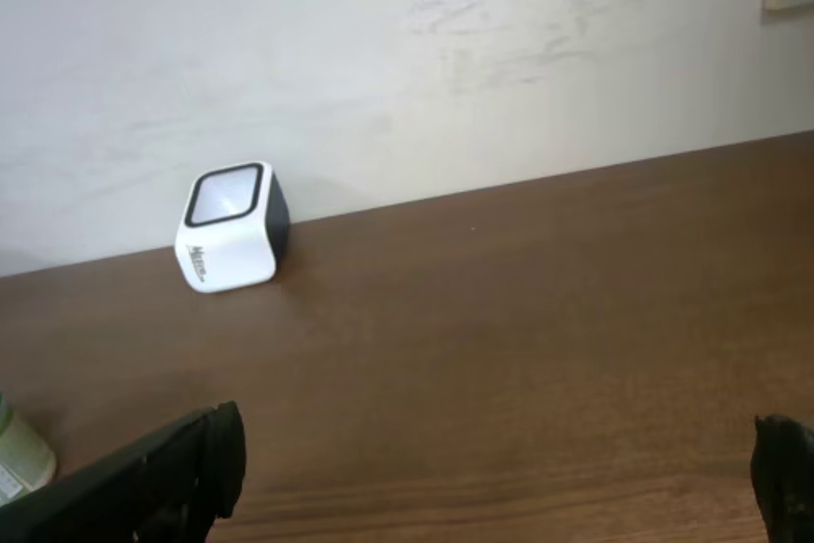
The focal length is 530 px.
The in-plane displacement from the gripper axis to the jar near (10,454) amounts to 28 centimeters to the left and 17 centimeters down.
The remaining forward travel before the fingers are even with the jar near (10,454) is 16 centimeters.
